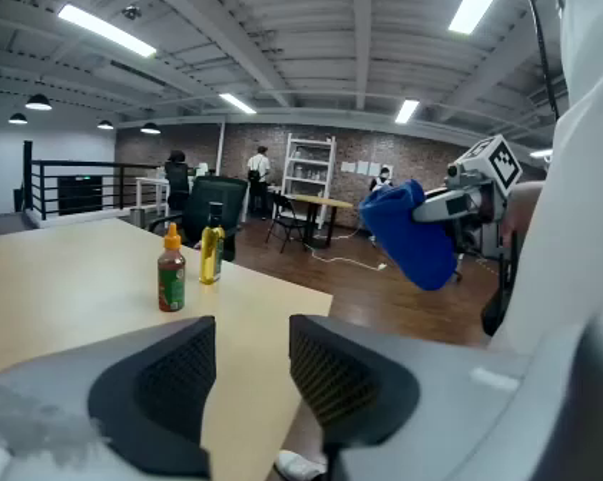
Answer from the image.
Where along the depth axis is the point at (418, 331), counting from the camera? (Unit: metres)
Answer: approximately 1.87m
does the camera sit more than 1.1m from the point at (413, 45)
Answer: yep
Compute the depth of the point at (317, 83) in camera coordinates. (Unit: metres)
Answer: approximately 3.65m
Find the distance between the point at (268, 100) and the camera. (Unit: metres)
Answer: approximately 4.41m
